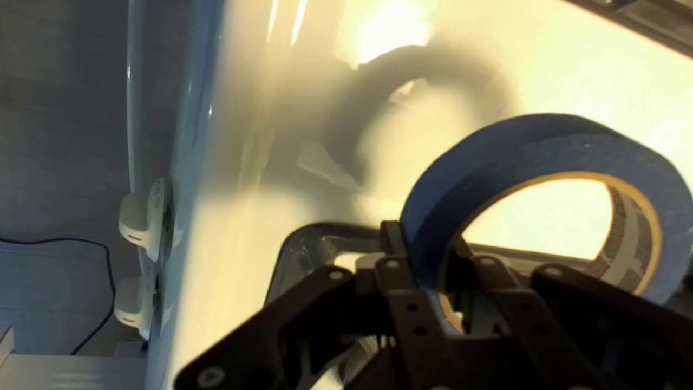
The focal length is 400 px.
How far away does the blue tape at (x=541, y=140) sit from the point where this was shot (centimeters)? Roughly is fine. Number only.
12
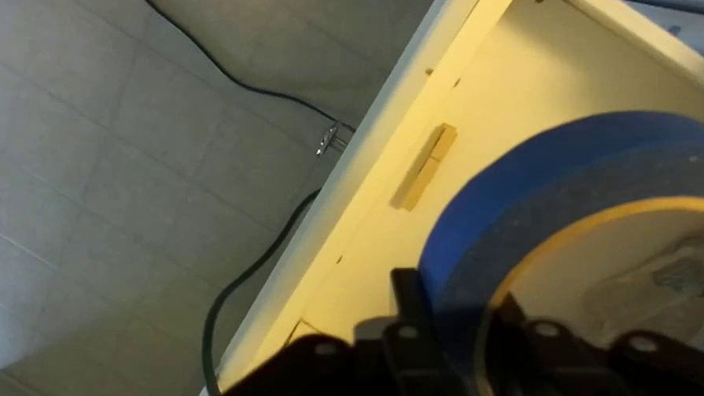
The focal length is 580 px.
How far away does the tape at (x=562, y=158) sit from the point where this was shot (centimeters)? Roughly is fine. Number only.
13
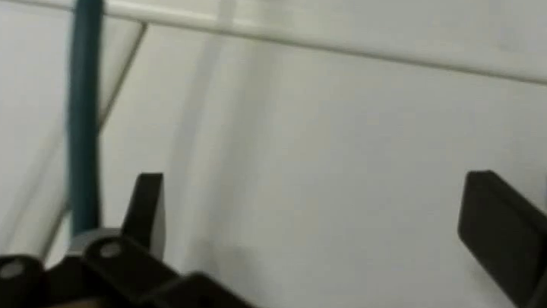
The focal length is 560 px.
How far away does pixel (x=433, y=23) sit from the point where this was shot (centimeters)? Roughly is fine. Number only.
29
